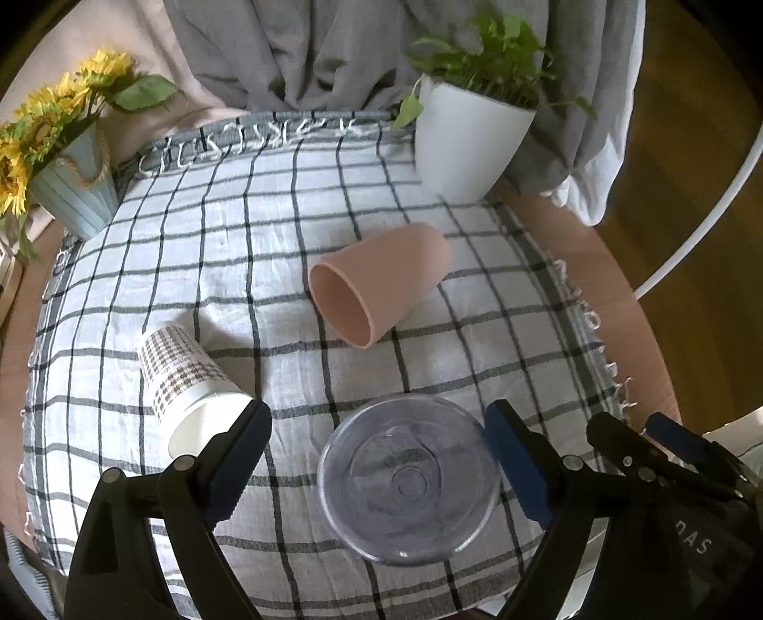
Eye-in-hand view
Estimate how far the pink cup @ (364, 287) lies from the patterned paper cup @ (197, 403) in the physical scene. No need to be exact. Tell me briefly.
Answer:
Estimated: 5 inches.
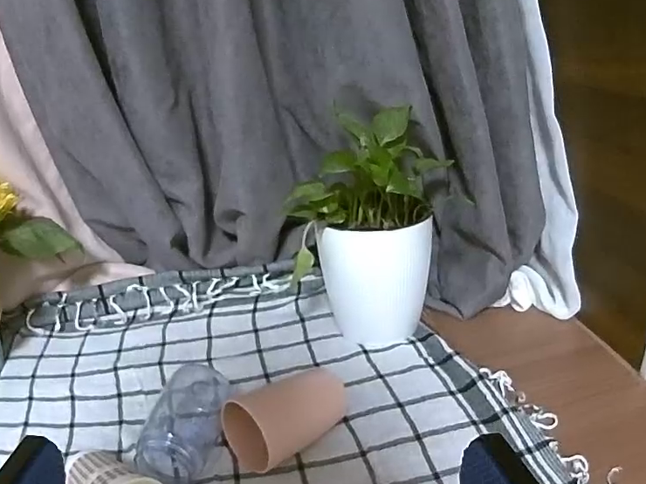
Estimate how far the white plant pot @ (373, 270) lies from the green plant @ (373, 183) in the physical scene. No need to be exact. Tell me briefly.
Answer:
Estimated: 4 inches.
